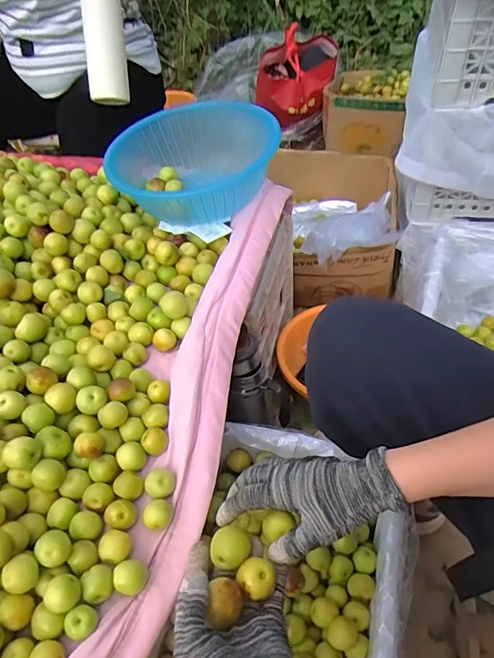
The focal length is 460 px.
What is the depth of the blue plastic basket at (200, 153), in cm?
76.9
